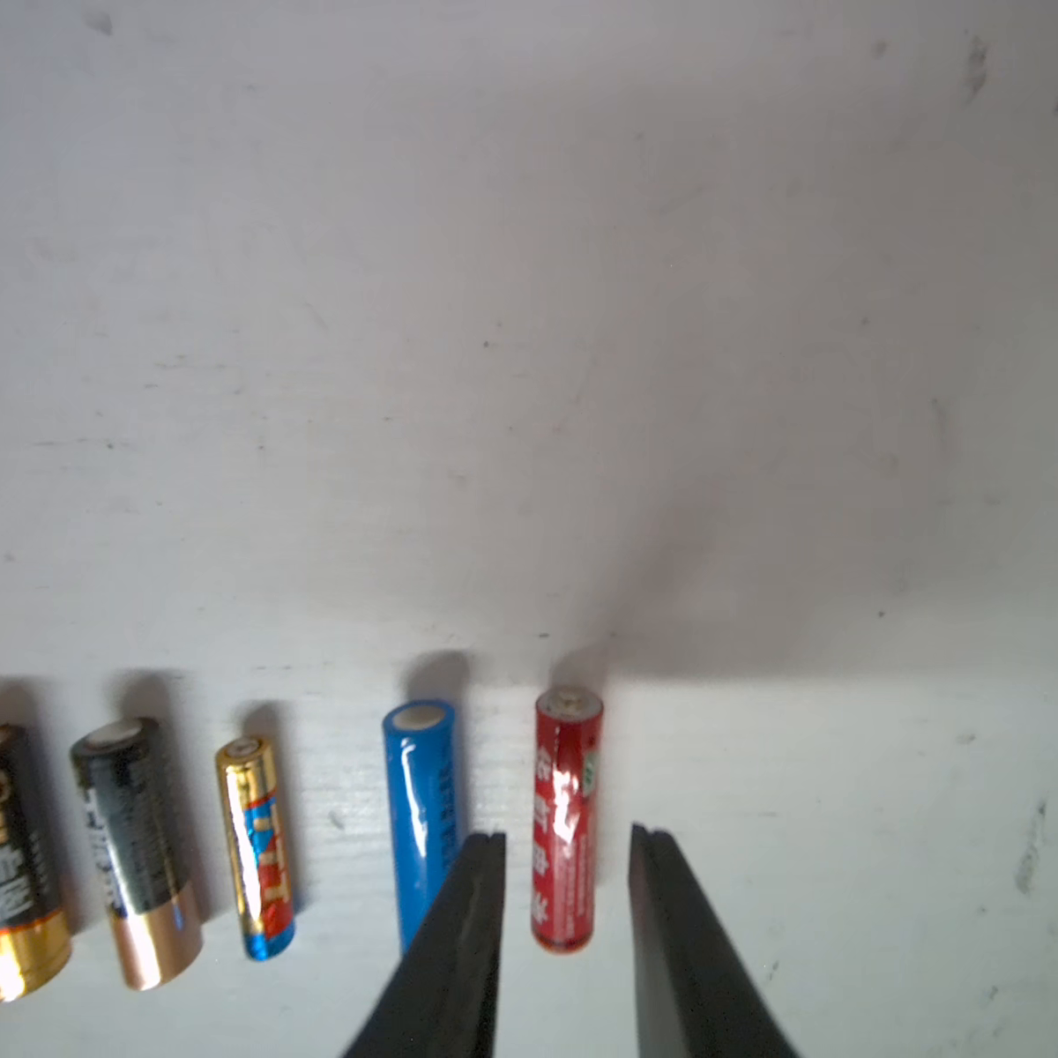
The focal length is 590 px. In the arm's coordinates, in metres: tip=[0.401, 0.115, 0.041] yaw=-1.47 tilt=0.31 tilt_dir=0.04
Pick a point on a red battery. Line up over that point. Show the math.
Red battery: pixel (569, 778)
Where the gripper would land: (559, 802)
Error right in the picture: about 0.002 m
Error up in the picture: about 0.005 m
Picture right, in the arm's axes = (cos(yaw), sin(yaw)) = (cos(-1.47), sin(-1.47)) = (0.101, -0.995)
Picture up, in the arm's axes = (-sin(yaw), cos(yaw)) = (0.995, 0.101)
Move = error right * picture right + error up * picture up = 0.002 * (0.101, -0.995) + 0.005 * (0.995, 0.101) = (0.005, -0.001) m
Goal = tip + move = (0.401, 0.115) + (0.005, -0.001) = (0.406, 0.114) m
Length of the move = sqrt(0.005^2 + (-0.001)^2) = 0.005 m
Lined up to begin with (within 0.02 m)? 0.005 < 0.02, so yes
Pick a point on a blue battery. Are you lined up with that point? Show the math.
Blue battery: pixel (419, 796)
Where the gripper would land: (559, 802)
Error right in the picture: about -0.025 m
Error up in the picture: about 0.002 m
Picture right, in the arm's axes = (cos(yaw), sin(yaw)) = (cos(-1.47), sin(-1.47)) = (0.101, -0.995)
Picture up, in the arm's axes = (-sin(yaw), cos(yaw)) = (0.995, 0.101)
Move = error right * picture right + error up * picture up = -0.025 * (0.101, -0.995) + 0.002 * (0.995, 0.101) = (-0.001, 0.025) m
Goal = tip + move = (0.401, 0.115) + (-0.001, 0.025) = (0.400, 0.140) m
Length of the move = sqrt((-0.001)^2 + 0.025^2) = 0.025 m
Lined up (within 0.02 m)? 0.025 >= 0.02, so no
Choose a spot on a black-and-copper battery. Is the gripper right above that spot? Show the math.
Black-and-copper battery: pixel (137, 852)
Where the gripper would land: (559, 802)
Error right in the picture: about -0.079 m
Error up in the picture: about -0.010 m
Picture right, in the arm's axes = (cos(yaw), sin(yaw)) = (cos(-1.47), sin(-1.47)) = (0.101, -0.995)
Picture up, in the arm's axes = (-sin(yaw), cos(yaw)) = (0.995, 0.101)
Move = error right * picture right + error up * picture up = -0.079 * (0.101, -0.995) + (-0.010) * (0.995, 0.101) = (-0.018, 0.078) m
Goal = tip + move = (0.401, 0.115) + (-0.018, 0.078) = (0.383, 0.193) m
Length of the move = sqrt((-0.018)^2 + 0.078^2) = 0.080 m
Lined up (within 0.02 m)? 0.080 >= 0.02, so no
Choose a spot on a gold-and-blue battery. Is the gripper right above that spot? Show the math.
Gold-and-blue battery: pixel (260, 852)
Where the gripper would land: (559, 802)
Error right in the picture: about -0.058 m
Error up in the picture: about -0.012 m
Picture right, in the arm's axes = (cos(yaw), sin(yaw)) = (cos(-1.47), sin(-1.47)) = (0.101, -0.995)
Picture up, in the arm's axes = (-sin(yaw), cos(yaw)) = (0.995, 0.101)
Move = error right * picture right + error up * picture up = -0.058 * (0.101, -0.995) + (-0.012) * (0.995, 0.101) = (-0.018, 0.056) m
Goal = tip + move = (0.401, 0.115) + (-0.018, 0.056) = (0.383, 0.171) m
Length of the move = sqrt((-0.018)^2 + 0.056^2) = 0.059 m
Lined up (within 0.02 m)? 0.059 >= 0.02, so no
